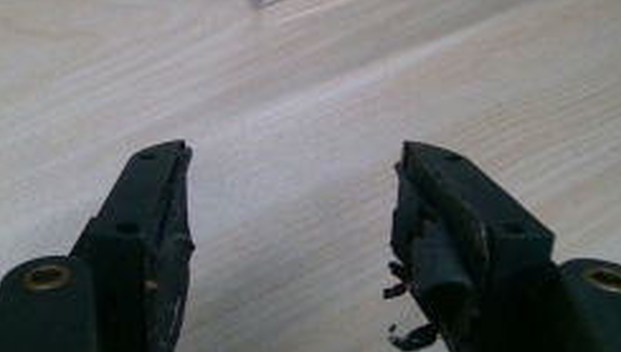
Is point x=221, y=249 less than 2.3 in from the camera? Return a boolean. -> false
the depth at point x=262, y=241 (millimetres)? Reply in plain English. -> Looking through the camera, point x=262, y=241 is about 139 mm away.
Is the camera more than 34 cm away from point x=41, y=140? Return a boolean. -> false
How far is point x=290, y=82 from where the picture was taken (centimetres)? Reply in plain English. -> From where the picture was taken, point x=290, y=82 is about 16.4 cm away.
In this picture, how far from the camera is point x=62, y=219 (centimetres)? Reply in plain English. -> Along the camera's viewing axis, point x=62, y=219 is 13.1 cm out.
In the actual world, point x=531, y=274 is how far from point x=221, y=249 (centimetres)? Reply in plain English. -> A straight line from point x=531, y=274 to point x=221, y=249 would be 7.8 cm long.
